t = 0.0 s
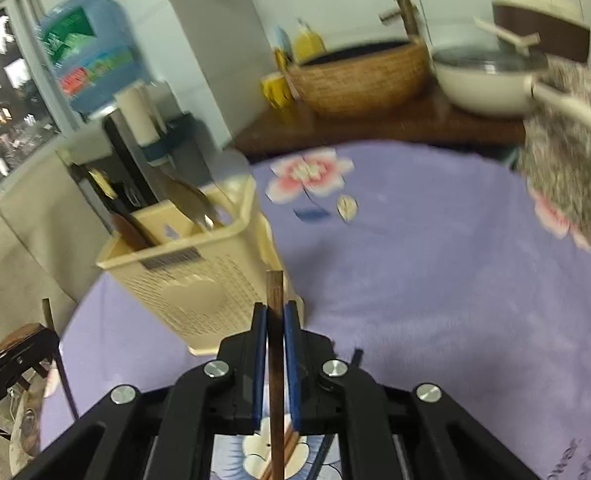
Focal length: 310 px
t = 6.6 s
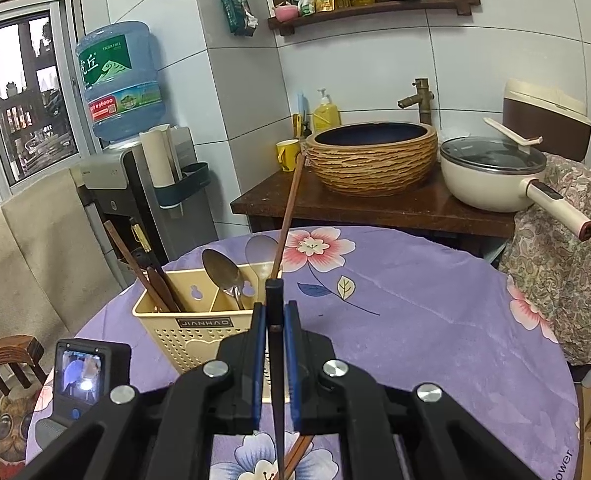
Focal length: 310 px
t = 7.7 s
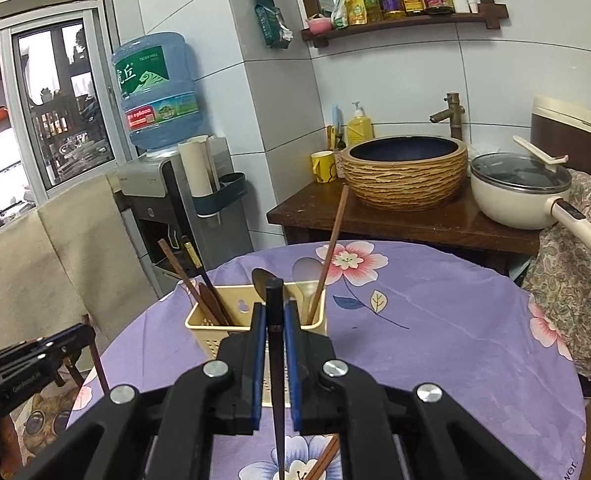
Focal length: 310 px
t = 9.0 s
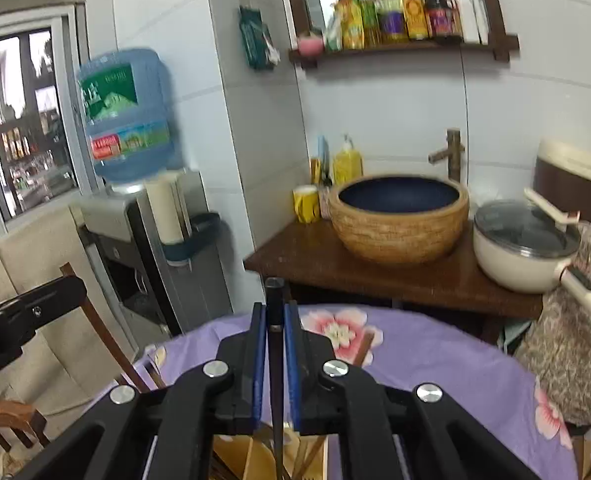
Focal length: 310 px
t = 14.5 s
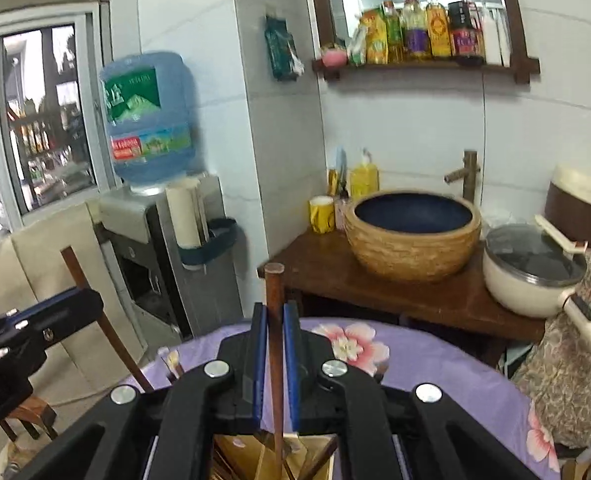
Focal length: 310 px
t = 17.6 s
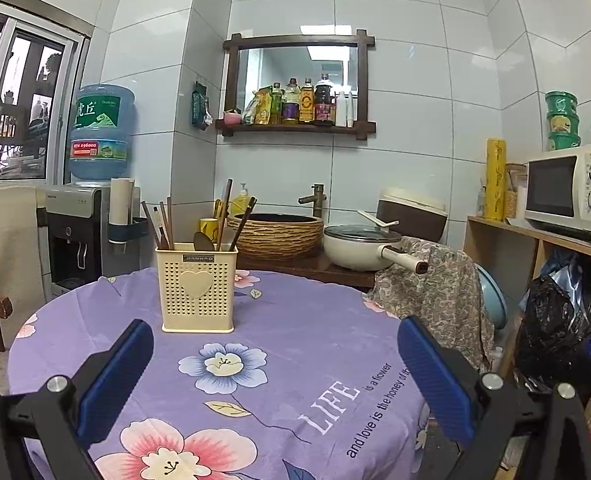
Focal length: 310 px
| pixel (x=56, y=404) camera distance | 52mm. |
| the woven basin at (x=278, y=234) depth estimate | 1045mm. |
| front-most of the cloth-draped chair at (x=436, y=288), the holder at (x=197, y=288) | The holder. |
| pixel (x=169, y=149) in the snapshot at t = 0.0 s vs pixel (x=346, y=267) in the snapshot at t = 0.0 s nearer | Pixel (x=346, y=267) in the snapshot at t = 0.0 s. |
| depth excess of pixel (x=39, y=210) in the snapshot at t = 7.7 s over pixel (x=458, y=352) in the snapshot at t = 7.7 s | 395mm. |
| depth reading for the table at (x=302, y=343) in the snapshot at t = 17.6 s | 498mm. |
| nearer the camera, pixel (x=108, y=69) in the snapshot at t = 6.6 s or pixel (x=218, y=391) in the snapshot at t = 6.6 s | Pixel (x=218, y=391) in the snapshot at t = 6.6 s. |
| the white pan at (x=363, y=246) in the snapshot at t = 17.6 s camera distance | 947mm. |
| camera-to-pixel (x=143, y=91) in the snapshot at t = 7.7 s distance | 757mm. |
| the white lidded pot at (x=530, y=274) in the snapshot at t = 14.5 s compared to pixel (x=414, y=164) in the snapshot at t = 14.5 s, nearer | The white lidded pot at (x=530, y=274) in the snapshot at t = 14.5 s. |
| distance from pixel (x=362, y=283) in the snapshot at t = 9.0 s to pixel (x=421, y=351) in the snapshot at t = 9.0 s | 247mm. |
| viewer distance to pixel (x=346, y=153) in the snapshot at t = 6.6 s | 692mm. |
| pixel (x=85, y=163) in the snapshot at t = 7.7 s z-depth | 927mm. |
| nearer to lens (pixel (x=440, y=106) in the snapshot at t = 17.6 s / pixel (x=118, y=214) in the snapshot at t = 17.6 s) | Pixel (x=118, y=214) in the snapshot at t = 17.6 s. |
